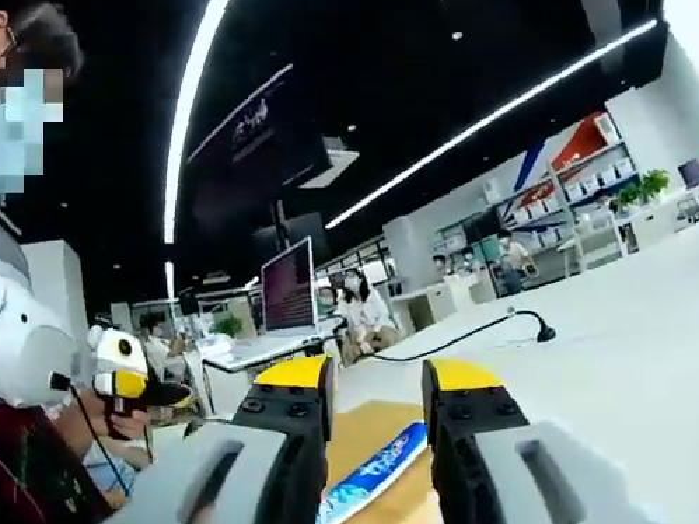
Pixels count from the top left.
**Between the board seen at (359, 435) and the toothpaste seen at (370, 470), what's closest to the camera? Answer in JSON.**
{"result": "toothpaste"}

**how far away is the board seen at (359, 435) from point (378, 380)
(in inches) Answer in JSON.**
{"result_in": 12.2}

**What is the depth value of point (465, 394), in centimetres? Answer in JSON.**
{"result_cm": 8.3}

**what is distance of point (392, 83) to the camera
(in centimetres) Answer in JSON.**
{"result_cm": 283.4}

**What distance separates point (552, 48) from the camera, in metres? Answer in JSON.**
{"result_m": 2.308}

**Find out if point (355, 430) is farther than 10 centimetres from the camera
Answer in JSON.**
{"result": true}

